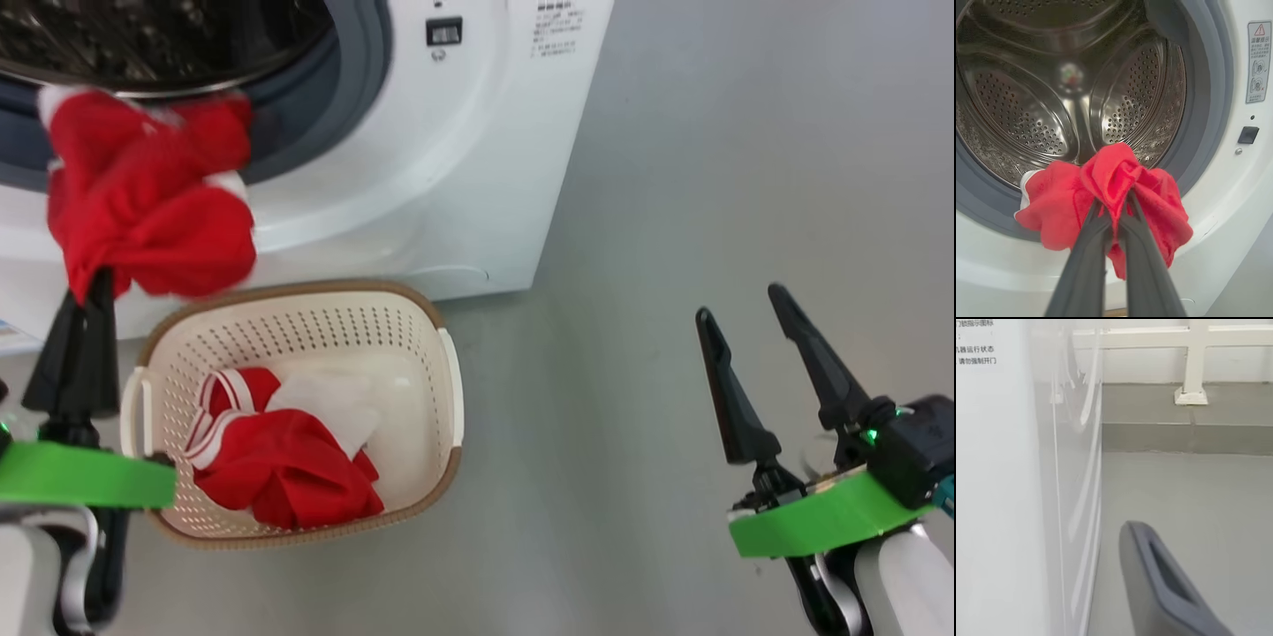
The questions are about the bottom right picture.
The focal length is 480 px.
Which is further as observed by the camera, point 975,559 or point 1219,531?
point 1219,531

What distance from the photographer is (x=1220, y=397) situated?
44.46 inches

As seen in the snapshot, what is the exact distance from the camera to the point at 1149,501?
36.04 inches

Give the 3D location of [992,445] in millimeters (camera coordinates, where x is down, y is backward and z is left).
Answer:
(-18, -267, 69)

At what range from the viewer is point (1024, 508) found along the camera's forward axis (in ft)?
0.94

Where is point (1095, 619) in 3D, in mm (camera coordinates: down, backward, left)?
(188, -655, 27)

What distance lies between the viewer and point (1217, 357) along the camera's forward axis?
1175mm

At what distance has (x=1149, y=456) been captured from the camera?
1055 millimetres

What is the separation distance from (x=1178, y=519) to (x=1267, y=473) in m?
0.23

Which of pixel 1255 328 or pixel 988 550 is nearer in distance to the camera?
pixel 988 550

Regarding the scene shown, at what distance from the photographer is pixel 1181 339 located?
39.93 inches

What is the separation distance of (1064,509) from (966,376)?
0.482 feet

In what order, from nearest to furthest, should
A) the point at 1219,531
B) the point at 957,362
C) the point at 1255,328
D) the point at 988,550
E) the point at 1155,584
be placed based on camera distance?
the point at 1155,584 < the point at 957,362 < the point at 988,550 < the point at 1219,531 < the point at 1255,328

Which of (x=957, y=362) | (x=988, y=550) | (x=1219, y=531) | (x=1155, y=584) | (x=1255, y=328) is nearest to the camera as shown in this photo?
(x=1155, y=584)

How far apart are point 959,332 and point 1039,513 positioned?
4.61 inches

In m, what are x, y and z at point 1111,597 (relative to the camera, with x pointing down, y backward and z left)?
(0.165, -0.688, 0.007)

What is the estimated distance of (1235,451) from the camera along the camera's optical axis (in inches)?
41.38

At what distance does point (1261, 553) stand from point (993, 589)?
56.1 cm

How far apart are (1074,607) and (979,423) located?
254mm

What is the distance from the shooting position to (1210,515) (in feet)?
2.89

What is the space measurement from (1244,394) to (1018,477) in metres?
0.94

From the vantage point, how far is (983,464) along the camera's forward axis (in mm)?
274
